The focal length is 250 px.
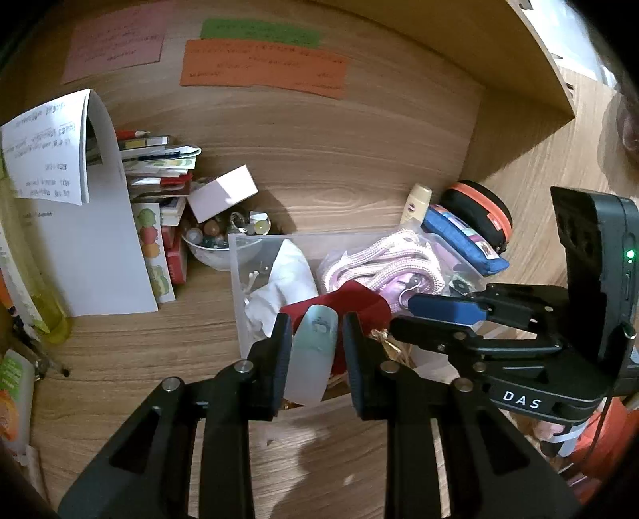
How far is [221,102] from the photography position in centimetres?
23.2

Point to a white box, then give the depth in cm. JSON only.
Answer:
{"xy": [222, 192], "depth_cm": 23.2}

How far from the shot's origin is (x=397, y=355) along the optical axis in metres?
0.140

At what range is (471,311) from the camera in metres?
0.144

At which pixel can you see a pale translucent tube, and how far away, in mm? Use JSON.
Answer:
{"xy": [314, 359], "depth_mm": 124}

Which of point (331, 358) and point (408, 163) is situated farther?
point (408, 163)

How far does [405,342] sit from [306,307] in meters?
0.069

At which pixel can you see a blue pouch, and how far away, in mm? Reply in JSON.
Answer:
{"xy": [463, 236], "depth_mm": 353}

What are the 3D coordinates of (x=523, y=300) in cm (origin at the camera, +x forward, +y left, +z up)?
(13.3, -15.1, -3.1)

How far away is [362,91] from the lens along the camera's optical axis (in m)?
0.286

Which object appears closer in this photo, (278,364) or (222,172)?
(278,364)

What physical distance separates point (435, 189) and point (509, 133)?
0.679ft

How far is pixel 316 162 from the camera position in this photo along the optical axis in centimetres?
33.2

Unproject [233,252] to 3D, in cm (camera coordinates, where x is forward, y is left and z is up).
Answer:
(19.0, 6.9, 0.5)

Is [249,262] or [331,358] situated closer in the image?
[331,358]

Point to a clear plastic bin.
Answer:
(239, 288)

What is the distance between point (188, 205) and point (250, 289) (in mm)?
137

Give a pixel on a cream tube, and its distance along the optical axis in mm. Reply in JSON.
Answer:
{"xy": [417, 204], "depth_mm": 394}

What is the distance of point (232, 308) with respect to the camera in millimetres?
240

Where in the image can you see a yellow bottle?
(48, 315)

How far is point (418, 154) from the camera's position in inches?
15.25

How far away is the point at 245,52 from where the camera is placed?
20.3 centimetres

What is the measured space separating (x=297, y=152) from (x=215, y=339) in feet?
0.832
